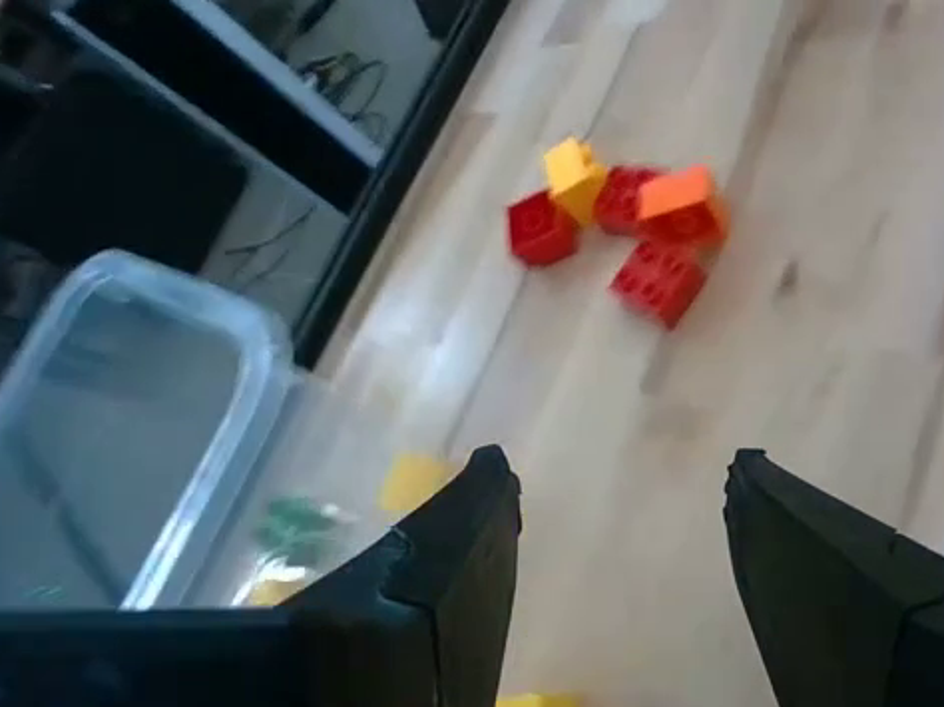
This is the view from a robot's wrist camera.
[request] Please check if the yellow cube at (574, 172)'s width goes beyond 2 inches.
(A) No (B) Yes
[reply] (A)
